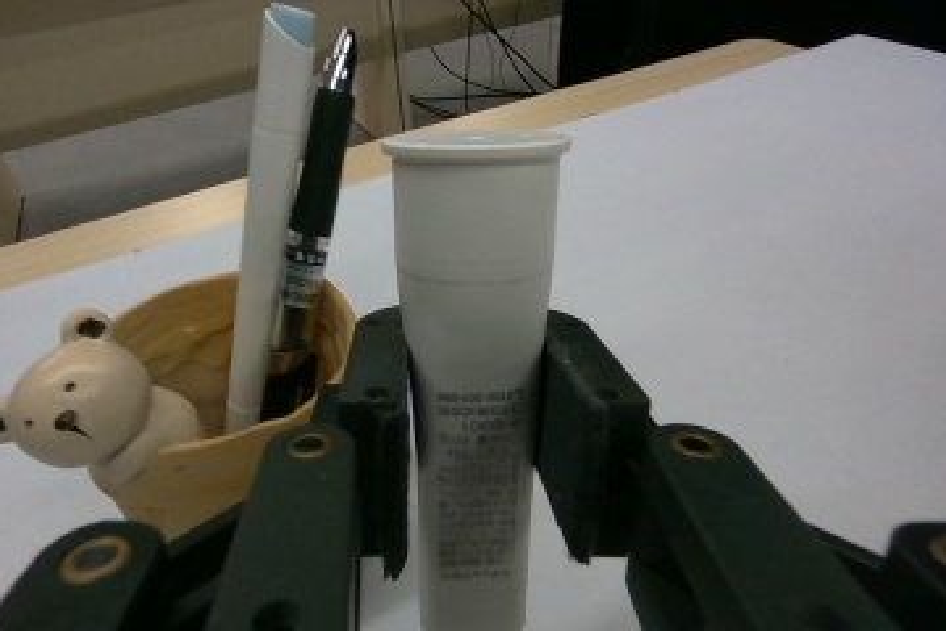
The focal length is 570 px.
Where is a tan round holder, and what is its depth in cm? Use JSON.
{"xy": [193, 482], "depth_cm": 13.3}
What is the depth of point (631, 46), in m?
1.341
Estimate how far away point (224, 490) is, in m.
0.137
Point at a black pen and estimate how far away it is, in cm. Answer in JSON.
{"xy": [290, 382], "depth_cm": 17.3}
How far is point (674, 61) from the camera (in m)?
0.544
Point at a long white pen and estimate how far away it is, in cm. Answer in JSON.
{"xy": [282, 98], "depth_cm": 14.1}
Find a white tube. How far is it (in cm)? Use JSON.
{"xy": [476, 180], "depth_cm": 7.7}
